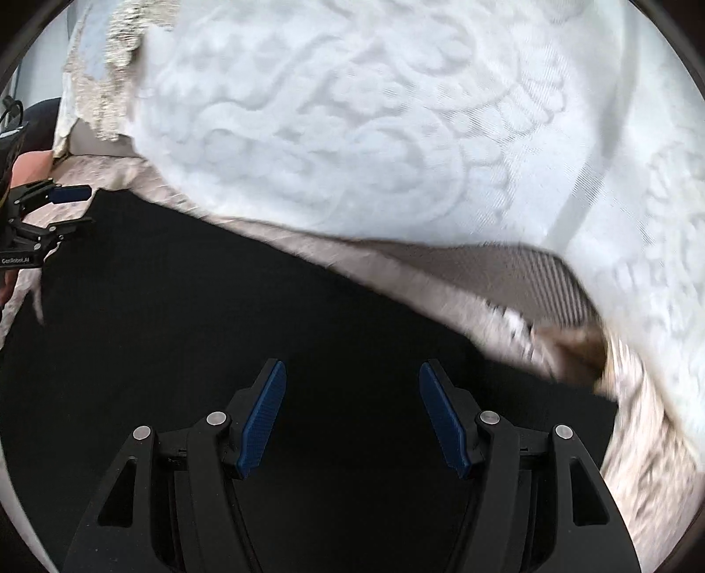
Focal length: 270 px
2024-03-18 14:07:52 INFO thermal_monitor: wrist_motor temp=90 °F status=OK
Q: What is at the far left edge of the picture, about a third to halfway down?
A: another black gripper with a blue pad
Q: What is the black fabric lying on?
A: The black fabric is lying on a pale, patterned surface.
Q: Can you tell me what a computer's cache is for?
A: A cache keeps recently or often used data close at hand so it can be reached faster.
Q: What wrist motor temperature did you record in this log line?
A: 90 °F
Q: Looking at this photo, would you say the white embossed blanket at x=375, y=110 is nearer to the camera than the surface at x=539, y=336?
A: yes
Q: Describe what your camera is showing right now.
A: A large piece of black fabric is spread out over a pale, patterned surface, with a white embossed cloth across the top of the view. My two dark gripper fingers with blue pads are at the bottom. Another similar gripper reaches in from the left edge.
